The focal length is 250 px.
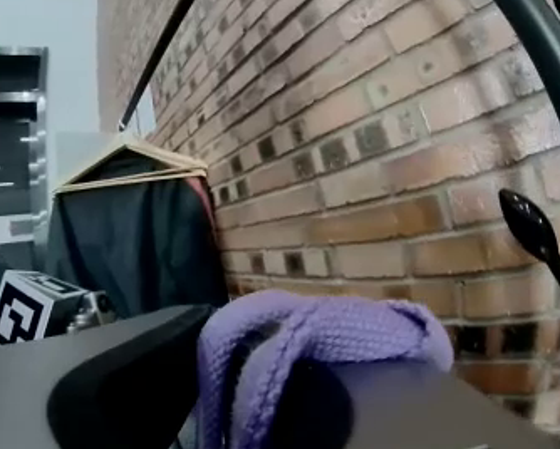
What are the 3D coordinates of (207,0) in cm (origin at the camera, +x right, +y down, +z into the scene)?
(-18.3, -66.3, 55.1)

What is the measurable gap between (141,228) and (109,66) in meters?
1.79

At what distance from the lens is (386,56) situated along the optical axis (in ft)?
1.08

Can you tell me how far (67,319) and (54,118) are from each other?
8.671 ft

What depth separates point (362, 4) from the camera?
1.044ft

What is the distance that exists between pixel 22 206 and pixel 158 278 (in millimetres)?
2167

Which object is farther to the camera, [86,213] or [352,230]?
[86,213]

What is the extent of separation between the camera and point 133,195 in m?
0.61

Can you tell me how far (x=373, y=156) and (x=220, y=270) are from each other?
0.47 meters

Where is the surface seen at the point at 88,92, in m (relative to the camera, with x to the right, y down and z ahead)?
(-1.914, -1.306, 1.847)

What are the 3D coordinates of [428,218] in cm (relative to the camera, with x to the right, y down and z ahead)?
(20.8, -0.3, 35.2)

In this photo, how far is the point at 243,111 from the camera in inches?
21.74

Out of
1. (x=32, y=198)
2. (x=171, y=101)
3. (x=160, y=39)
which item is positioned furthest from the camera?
(x=32, y=198)

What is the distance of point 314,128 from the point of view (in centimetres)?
44.2

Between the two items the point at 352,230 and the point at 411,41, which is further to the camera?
the point at 352,230

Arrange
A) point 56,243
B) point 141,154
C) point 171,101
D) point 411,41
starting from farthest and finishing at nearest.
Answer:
point 171,101, point 141,154, point 56,243, point 411,41

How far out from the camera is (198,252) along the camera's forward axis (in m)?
0.63

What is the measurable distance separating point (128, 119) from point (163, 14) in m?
0.57

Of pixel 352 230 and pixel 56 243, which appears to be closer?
pixel 352 230

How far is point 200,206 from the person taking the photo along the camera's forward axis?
668 mm

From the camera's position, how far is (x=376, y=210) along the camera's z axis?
401mm

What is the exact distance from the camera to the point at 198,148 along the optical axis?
2.352ft

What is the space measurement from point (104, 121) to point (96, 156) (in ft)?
5.53
